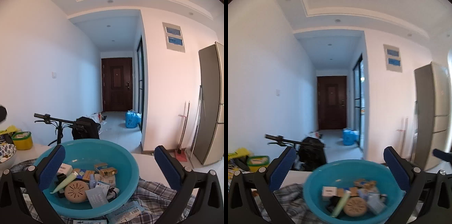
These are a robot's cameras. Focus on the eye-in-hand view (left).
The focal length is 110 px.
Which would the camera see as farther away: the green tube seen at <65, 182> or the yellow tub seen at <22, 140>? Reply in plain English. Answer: My answer is the yellow tub.
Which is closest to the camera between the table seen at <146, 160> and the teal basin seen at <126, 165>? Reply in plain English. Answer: Looks like the teal basin.
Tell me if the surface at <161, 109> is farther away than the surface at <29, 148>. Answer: yep
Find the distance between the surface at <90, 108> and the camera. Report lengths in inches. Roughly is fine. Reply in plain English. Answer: That's 113 inches.
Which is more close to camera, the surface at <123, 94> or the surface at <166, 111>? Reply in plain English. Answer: The surface at <166, 111>.
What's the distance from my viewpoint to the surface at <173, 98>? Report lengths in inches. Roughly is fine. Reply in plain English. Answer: Somewhere near 53 inches.
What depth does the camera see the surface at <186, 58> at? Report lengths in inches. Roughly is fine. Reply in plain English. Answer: About 46 inches.
